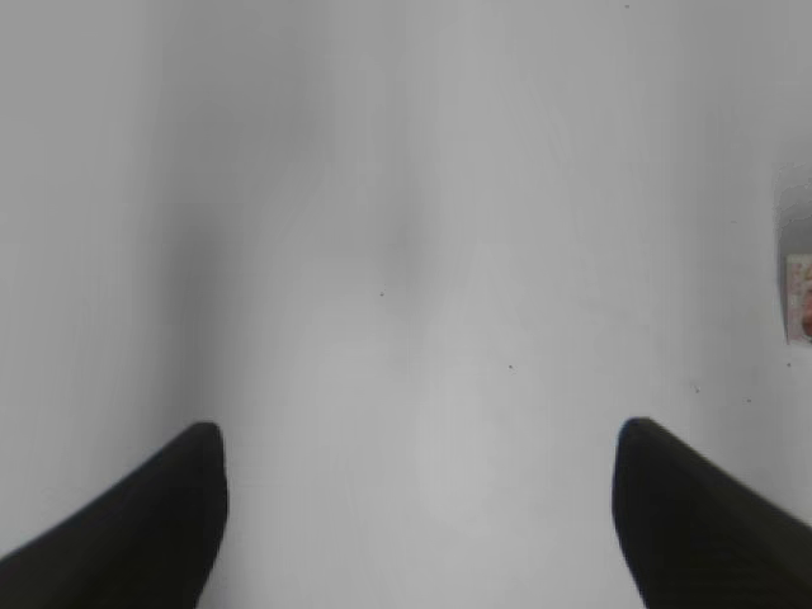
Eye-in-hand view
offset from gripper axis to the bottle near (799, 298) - 21.2 cm right, 5.6 cm down
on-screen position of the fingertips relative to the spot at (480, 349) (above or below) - below
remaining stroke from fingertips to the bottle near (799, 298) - 22.2 cm
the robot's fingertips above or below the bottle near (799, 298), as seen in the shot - below
